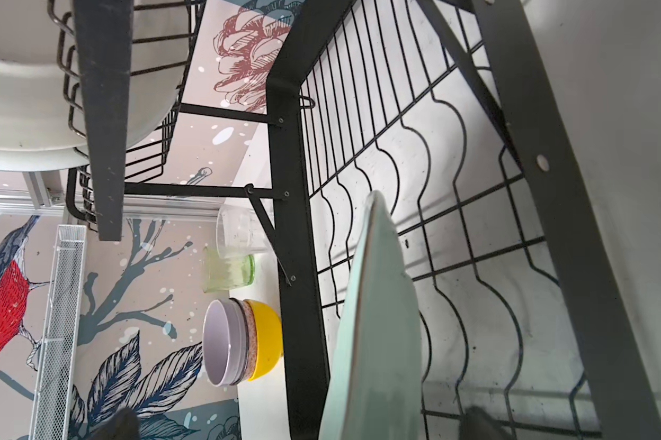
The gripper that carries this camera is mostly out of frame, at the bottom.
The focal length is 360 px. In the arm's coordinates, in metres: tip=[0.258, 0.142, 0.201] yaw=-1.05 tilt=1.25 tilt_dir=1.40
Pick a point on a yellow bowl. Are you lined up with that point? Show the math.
Yellow bowl: pixel (268, 322)
Where the gripper would land if lowered vertically: (656, 363)
Offset right in the image ≈ -0.418 m
Offset up in the image ≈ -0.009 m (measured in the arm's xy plane; from this camera angle, the point appears above the landing spot)
Image right, in the arm's axes = (cos(yaw), sin(yaw)) = (cos(-1.05), sin(-1.05)) = (0.498, -0.867)
Image up, in the arm's axes = (-sin(yaw), cos(yaw)) = (0.867, 0.498)
Move = offset right × image right + offset up × image up = -0.418 × (0.498, -0.867) + (-0.009) × (0.867, 0.498) = (-0.216, 0.358) m
Target = tip + move = (0.258, 0.142) + (-0.216, 0.358) = (0.042, 0.500) m
Length of the move = √((-0.216)² + 0.358²) = 0.418 m
Lined up (within 0.02 m)? 0.418 ≥ 0.02, so no
